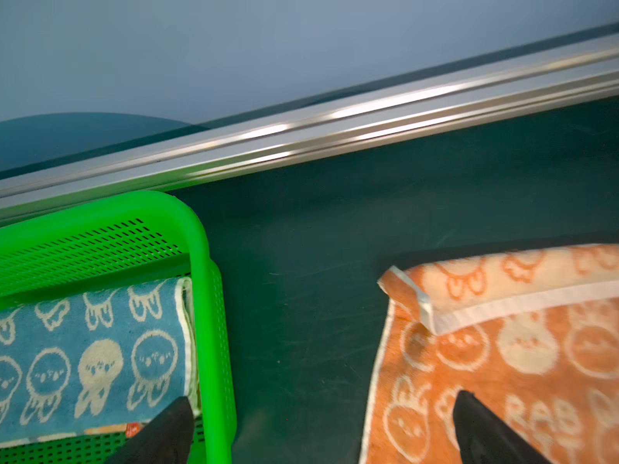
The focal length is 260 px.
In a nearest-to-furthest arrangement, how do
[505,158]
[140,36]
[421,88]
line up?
[140,36] → [421,88] → [505,158]

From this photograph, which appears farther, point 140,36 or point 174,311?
point 174,311

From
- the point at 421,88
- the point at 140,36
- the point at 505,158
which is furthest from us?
the point at 505,158

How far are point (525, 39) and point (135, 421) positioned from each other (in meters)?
0.482

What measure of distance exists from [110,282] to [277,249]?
207 mm

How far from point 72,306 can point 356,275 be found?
298 mm

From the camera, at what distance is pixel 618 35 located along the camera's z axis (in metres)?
0.212

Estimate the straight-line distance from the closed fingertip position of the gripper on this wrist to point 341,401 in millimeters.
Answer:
187

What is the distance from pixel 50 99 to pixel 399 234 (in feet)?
1.124

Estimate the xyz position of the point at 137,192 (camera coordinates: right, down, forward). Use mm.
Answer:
(-150, -32, 237)

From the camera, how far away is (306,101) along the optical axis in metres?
0.274

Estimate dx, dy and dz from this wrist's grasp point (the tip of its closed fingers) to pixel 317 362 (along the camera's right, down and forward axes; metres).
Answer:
(0.004, 0.070, 0.167)

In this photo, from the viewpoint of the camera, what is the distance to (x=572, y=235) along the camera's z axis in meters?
0.237

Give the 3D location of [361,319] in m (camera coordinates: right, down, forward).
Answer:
(0.054, 0.084, 0.259)

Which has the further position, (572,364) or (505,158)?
(505,158)

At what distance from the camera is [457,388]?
0.229 meters

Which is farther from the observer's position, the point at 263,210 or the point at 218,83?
the point at 263,210

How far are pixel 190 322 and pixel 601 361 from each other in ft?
1.229

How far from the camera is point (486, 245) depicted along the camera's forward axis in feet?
0.822

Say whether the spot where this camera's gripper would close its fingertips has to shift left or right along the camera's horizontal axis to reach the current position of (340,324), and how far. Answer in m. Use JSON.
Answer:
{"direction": "right", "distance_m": 0.029}

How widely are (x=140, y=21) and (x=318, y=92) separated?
14.6 cm

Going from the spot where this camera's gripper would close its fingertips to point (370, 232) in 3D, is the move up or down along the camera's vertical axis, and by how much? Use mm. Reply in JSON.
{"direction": "up", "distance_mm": 52}

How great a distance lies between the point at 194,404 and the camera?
0.238m

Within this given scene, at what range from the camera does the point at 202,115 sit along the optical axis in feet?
0.924

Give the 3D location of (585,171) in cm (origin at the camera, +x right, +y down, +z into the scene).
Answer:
(27.7, -5.6, 24.7)

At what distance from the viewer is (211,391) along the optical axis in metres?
0.186

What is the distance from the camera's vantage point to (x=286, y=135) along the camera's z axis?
25.6 cm
